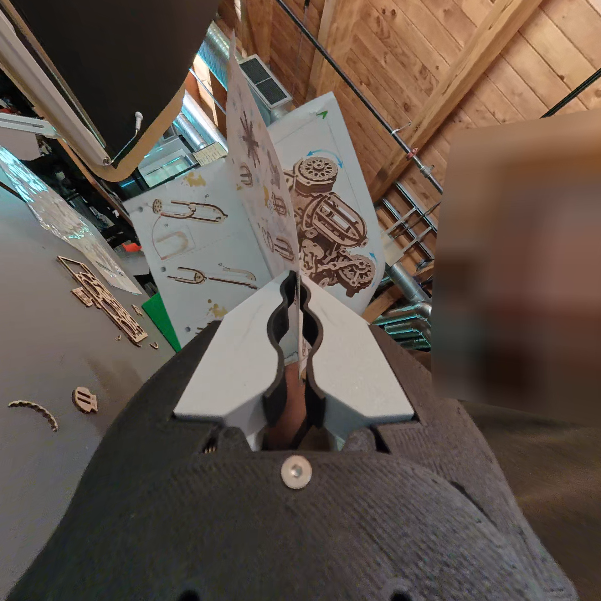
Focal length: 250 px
what depth is the point at 307,23 at
I need it in metres. Leave out the unit.
2.81

how far away is the point at 68,310 from the camera in this shot
I need it in metres. Leave out the unit.
0.30

Quick one: depth of the point at 101,163, in metres? Leave out the unit.
0.36

Which would the camera see as farther away: the point at 121,148 or the point at 260,94?
point at 260,94

Check: the point at 68,199 nearer than 1 m to camera? True or false?
False.

